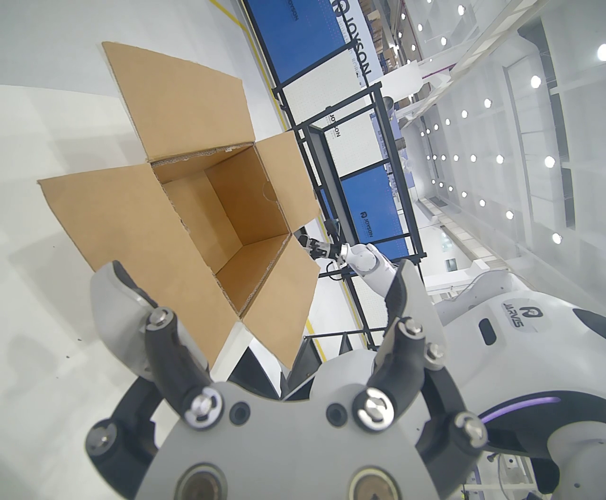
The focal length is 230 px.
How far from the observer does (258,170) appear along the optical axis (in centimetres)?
52.2

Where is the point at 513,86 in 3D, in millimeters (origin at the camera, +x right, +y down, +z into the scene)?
(3610, -2705, 3262)

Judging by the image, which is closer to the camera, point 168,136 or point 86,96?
point 168,136

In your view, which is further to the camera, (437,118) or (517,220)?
(437,118)

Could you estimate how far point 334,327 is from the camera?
2836mm

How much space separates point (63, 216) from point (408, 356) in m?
0.223

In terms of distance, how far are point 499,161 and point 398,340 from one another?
5834 mm

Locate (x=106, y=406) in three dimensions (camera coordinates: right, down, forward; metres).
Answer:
(-0.241, 0.201, 0.279)

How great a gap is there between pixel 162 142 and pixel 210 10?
2.919 meters

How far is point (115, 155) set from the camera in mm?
369

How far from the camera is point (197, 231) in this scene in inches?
19.36

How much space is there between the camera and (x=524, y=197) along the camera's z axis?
12.181ft

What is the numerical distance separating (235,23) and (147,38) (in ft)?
5.835

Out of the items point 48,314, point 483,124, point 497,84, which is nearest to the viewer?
point 48,314

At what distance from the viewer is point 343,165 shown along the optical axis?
3.020m

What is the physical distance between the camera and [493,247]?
4.492m

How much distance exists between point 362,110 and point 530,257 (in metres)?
4.815

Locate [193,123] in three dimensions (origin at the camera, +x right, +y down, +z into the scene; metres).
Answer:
(-0.133, -0.182, 0.308)

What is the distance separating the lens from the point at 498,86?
3518 millimetres

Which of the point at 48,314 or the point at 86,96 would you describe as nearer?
the point at 48,314

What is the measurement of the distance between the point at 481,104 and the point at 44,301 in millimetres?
6145

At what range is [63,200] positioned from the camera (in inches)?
6.00

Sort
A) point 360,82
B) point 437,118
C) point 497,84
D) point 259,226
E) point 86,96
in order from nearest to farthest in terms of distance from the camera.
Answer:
point 86,96 < point 259,226 < point 360,82 < point 497,84 < point 437,118
